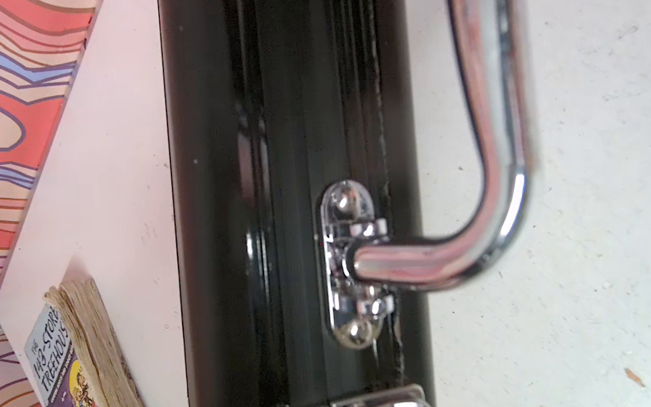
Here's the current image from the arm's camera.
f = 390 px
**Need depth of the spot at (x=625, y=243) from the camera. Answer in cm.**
Roughly 19.5 cm

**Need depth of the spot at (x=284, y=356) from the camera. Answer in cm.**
Roughly 7.8 cm

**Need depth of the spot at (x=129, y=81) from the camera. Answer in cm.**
Roughly 36.5 cm

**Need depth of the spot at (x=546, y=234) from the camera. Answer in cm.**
Roughly 20.9 cm

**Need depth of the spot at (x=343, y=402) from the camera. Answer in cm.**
Roughly 8.1 cm

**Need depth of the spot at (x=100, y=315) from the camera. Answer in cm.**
Roughly 36.8 cm

